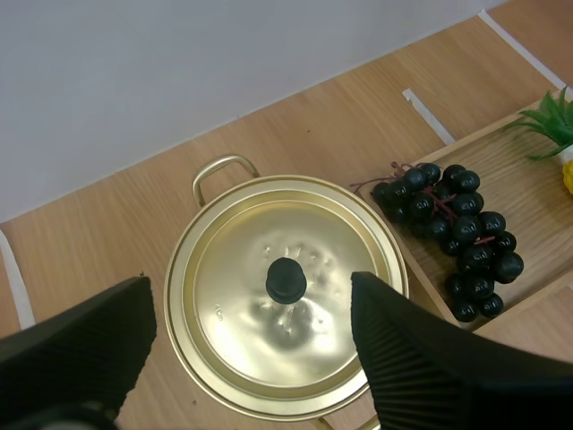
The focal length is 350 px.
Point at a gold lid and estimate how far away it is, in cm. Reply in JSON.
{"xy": [269, 349], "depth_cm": 23.1}
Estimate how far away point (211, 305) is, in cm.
24.4
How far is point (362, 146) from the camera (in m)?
0.378
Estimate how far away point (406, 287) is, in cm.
24.3
